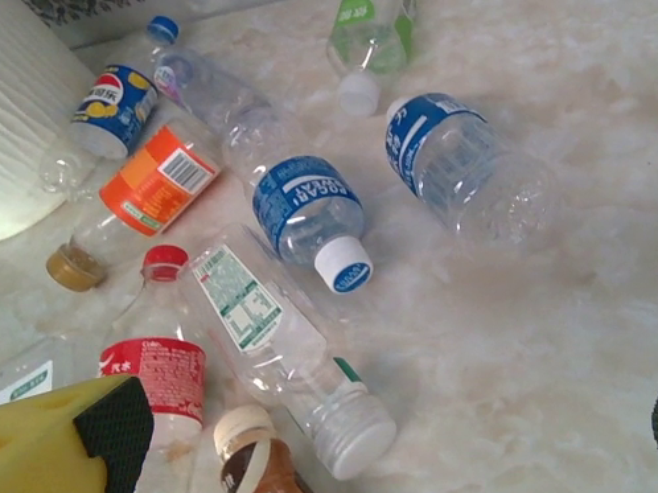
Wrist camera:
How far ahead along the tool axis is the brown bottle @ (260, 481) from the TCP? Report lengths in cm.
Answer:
10.3
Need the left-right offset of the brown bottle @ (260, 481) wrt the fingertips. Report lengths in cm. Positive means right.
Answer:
-7.0
